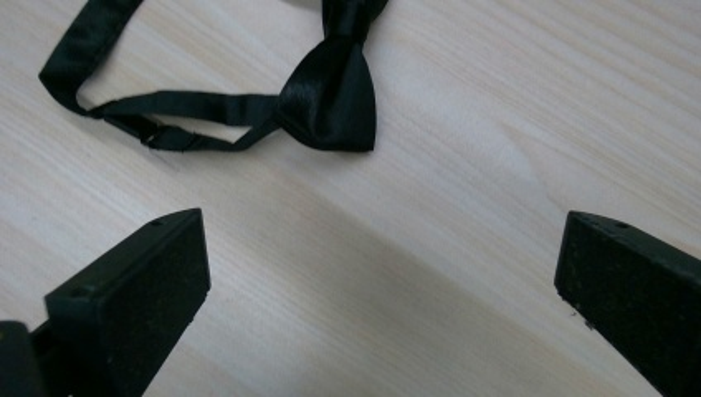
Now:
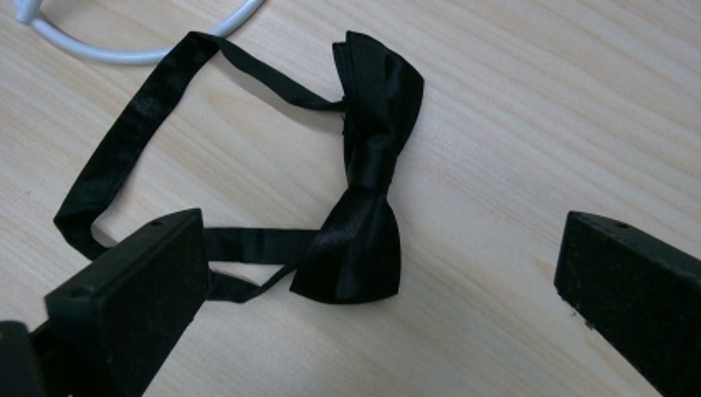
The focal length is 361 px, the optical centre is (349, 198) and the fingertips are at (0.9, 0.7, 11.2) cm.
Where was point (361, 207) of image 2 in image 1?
[335, 55]
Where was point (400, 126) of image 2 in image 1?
out of view
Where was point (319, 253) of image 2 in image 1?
[291, 99]
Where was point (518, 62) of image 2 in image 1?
out of view
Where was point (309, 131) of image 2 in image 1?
[291, 7]
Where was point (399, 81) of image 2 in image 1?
out of view
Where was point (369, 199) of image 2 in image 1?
[344, 47]
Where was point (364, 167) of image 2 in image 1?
[341, 18]
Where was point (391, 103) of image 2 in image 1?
out of view
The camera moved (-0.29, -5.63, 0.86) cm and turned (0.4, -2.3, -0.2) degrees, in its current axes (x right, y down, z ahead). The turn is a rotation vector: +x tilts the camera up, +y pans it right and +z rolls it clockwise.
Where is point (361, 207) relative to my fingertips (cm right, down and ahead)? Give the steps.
Match in image 1: (335, 55)
Lens distortion: small
With the camera's turn undone = (335, 55) rotated by (-0.4, 2.3, 0.2) degrees = (350, 58)
Disparity in y = 58 − 207 = -149 px
Pixels from centre = 58 − 198 = -140 px
Depth = (focal length × move down − pixels from centre × move ahead) / disparity = (361 × (-5.63) − (-140) × 0.86) / (-149) = (-2032.43 − (-120.4)) / (-149) = -1912.03 / (-149) = 12.8 cm
Right of the camera = (x − centre x) × depth / focal length = (361 − 349) × 12.8 / 361 = 0.4 cm
Down from the camera = (y − centre y) × depth / focal length = (207 − 198) × 12.8 / 361 = 0.3 cm
From the fingertips = (right, down, depth) − fingertips = (0.4, 0.3, 12.8) − (0.9, 0.7, 11.2) = (-0.5, -0.4, 1.6) cm
Would the fingertips close on that exact spot? no
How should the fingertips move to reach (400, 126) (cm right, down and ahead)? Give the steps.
Match in image 1: out of view, so can't triangulate
Depth by eye ≈ 14.1 cm
Right of the camera = (x − centre x) × depth / focal length = (400 − 349) × 14.1 / 361 = 2.0 cm
Down from the camera = (y − centre y) × depth / focal length = (126 − 198) × 14.1 / 361 = -2.8 cm
From the fingertips = (right, down, depth) − fingertips = (2.0, -2.8, 14.1) − (0.9, 0.7, 11.2) = (1.1, -3.5, 2.9) cm
Would the fingertips close on that exact spot? no
